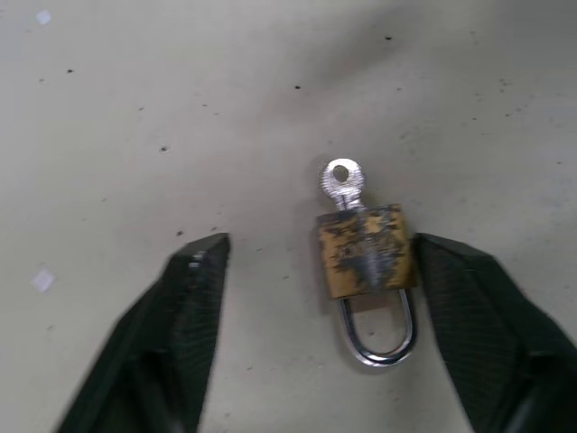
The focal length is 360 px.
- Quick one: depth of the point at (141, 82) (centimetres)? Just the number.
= 12.3
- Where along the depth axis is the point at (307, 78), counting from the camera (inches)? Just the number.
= 4.7
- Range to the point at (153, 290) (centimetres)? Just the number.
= 7.3
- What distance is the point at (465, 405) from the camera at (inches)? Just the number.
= 3.0
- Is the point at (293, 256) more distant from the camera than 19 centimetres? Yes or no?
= No.
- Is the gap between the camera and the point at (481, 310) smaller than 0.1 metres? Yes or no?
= Yes.
